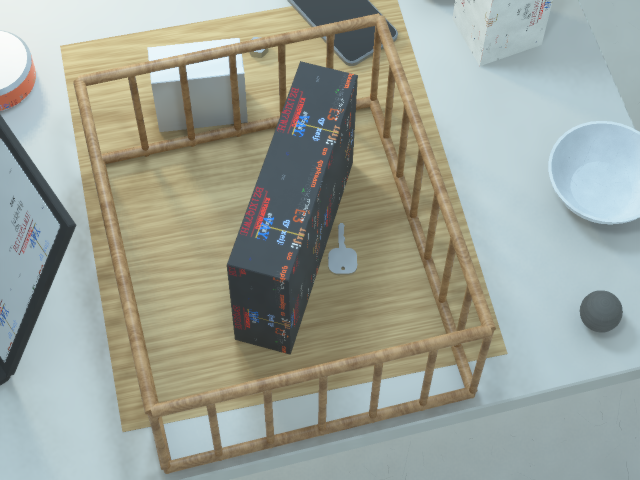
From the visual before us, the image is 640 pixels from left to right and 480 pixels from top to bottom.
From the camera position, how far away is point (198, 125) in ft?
4.576

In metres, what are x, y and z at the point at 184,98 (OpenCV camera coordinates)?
(-0.131, -0.136, 1.312)

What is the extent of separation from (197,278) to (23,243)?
19.9 cm

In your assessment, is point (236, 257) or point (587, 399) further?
point (587, 399)

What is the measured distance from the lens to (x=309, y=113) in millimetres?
1223

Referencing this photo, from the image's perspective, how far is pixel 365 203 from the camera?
135.9 cm

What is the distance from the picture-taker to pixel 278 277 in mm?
1145

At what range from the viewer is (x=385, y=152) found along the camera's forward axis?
137.8 centimetres

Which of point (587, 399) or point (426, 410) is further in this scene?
point (587, 399)

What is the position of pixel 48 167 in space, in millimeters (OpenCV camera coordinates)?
(-274, -73, 1376)

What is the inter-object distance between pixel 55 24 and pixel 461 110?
1.456 ft

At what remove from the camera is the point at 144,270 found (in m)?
1.321

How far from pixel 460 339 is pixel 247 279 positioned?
188 millimetres

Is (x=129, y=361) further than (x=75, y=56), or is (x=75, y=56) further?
(x=75, y=56)

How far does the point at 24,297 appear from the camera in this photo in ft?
3.928

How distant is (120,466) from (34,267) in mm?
200

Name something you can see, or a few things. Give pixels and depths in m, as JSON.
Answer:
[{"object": "ball", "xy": [601, 311], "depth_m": 1.263}, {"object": "key", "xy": [342, 257], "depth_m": 1.325}]

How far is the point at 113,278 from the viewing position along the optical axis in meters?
1.317
